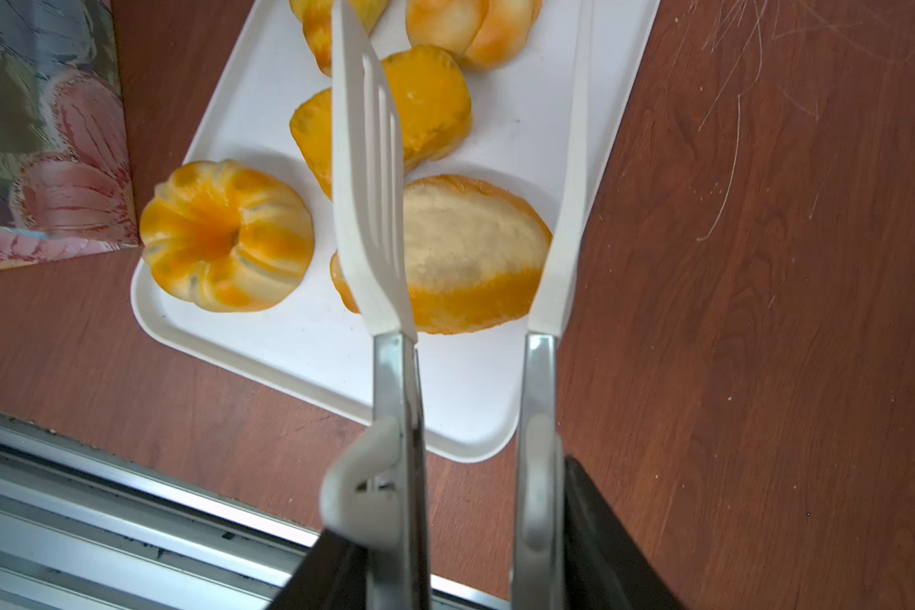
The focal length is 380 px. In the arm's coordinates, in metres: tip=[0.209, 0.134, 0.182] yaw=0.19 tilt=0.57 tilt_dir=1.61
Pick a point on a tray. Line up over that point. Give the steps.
Tray: pixel (297, 347)
Going straight down, the gripper lands at: (478, 483)
Offset right in the image ≈ -0.107 m
Offset up in the image ≈ 0.015 m
Image right, in the arm's axes = (cos(yaw), sin(yaw)) = (cos(0.19), sin(0.19)) = (0.982, 0.189)
Image up, in the arm's axes = (-sin(yaw), cos(yaw)) = (-0.189, 0.982)
Move = offset right * image right + offset up * image up = -0.107 * (0.982, 0.189) + 0.015 * (-0.189, 0.982) = (-0.108, -0.005) m
New position = tip + move = (0.209, 0.134) + (-0.108, -0.005) = (0.101, 0.129) m
Distance to move = sqrt((-0.108)^2 + (-0.005)^2) = 0.108 m
Lined up to begin with (within 0.02 m)? 0.108 >= 0.02, so no
